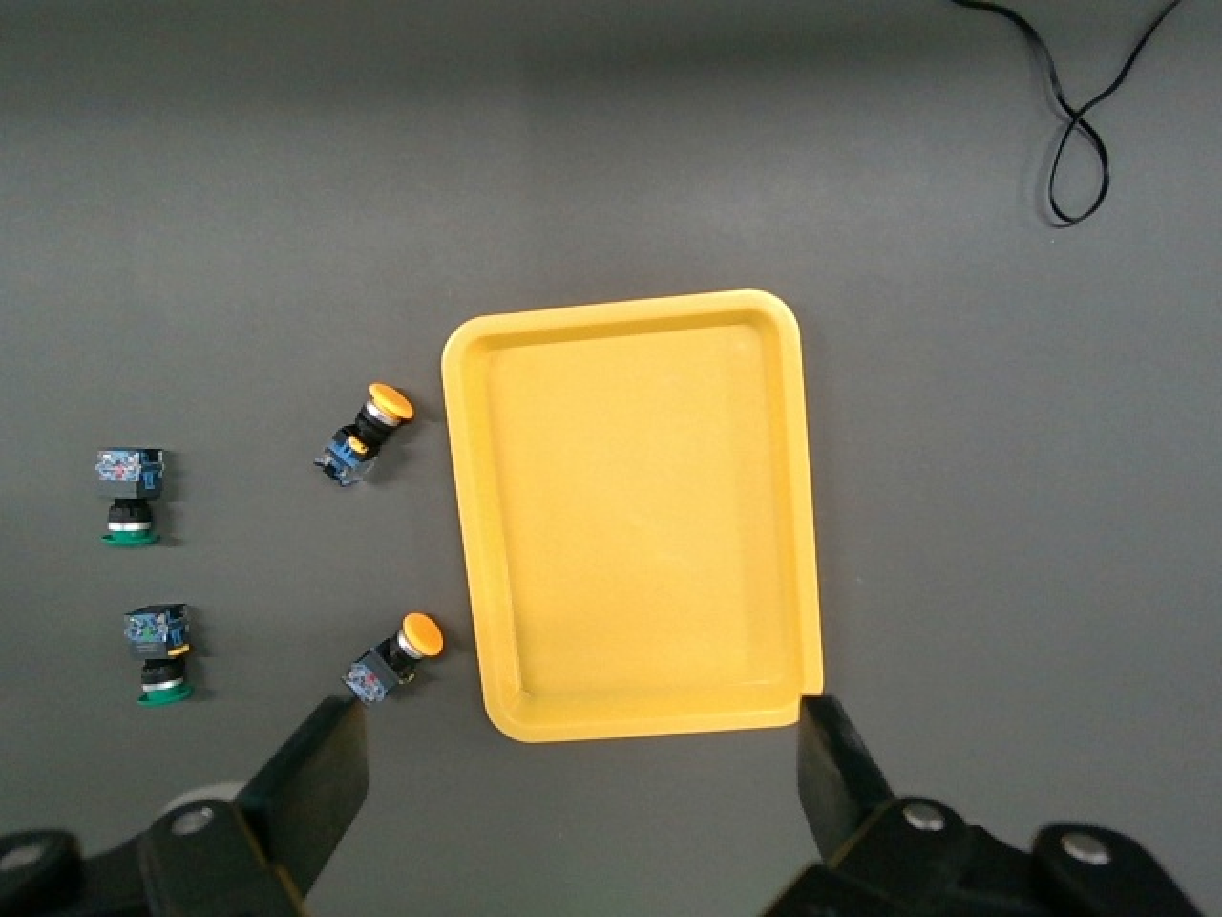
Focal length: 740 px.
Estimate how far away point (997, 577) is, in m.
0.57
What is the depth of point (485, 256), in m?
0.57
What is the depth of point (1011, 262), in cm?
54.6
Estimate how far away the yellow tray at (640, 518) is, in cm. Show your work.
Real span ≈ 32.9 cm
Edge pixels: (616, 303), (655, 735)
Span in the image = √((655 - 616)² + (735 - 303)²) = 434 px
Depth = focal length × real span / span in the image = 740 × 32.9 / 434 = 56.1 cm
